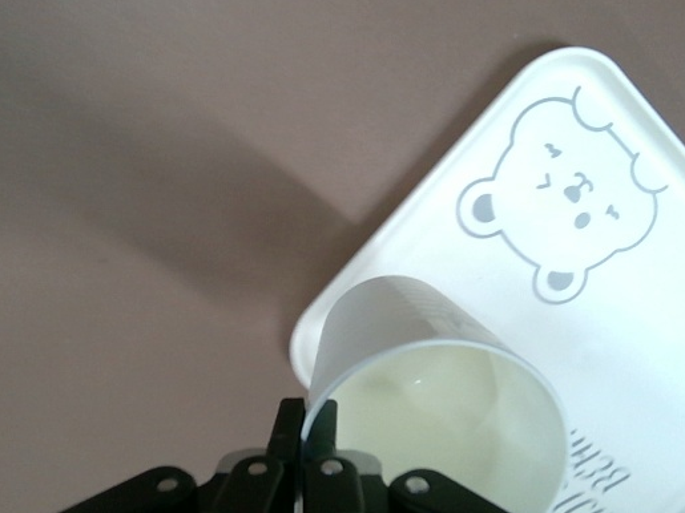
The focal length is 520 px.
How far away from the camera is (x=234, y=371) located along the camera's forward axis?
0.926 ft

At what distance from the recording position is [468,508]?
0.10 meters

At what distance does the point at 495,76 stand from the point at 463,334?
162mm

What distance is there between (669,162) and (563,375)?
130 millimetres

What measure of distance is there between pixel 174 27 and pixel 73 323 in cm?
15.6

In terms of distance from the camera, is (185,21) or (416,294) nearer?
(416,294)

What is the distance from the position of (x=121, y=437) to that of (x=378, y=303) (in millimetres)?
192

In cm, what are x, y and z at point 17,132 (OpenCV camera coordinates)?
(-14.9, -5.7, 23.4)

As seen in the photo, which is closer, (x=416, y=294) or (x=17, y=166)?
(x=416, y=294)

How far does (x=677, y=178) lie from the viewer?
0.27 meters

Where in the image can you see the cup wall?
(428, 327)

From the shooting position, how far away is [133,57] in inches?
9.06

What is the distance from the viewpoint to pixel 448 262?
271 millimetres

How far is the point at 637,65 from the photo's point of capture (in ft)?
0.84

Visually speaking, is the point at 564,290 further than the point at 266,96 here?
Yes

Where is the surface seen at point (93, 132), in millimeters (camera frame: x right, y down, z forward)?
(-116, -58, 238)

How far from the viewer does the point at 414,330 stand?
14.0cm

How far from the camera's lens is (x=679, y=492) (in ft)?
1.11
